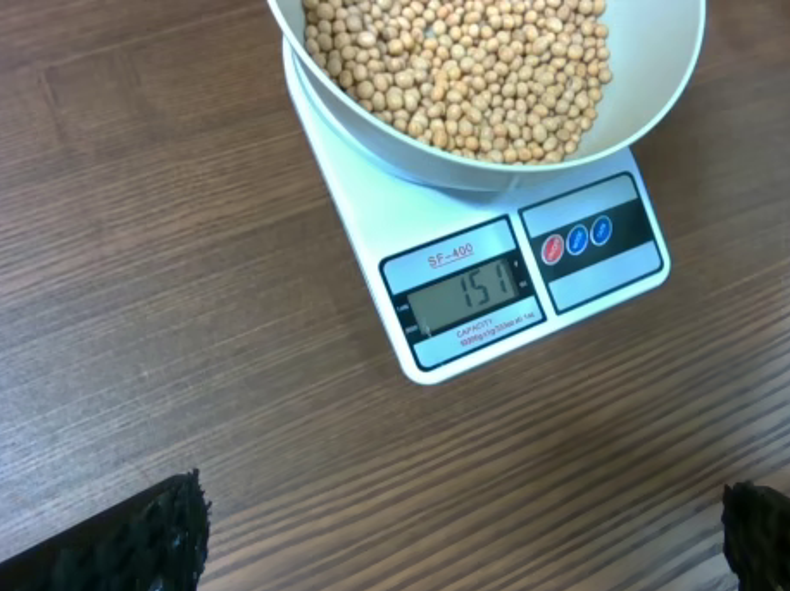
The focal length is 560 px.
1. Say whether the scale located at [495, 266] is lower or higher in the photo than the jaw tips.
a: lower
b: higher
b
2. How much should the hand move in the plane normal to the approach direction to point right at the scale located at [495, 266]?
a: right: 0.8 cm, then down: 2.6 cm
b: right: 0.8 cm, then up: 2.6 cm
a
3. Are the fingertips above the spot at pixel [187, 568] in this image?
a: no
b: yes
b
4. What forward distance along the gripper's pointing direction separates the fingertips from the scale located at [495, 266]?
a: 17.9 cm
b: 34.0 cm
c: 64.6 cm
a
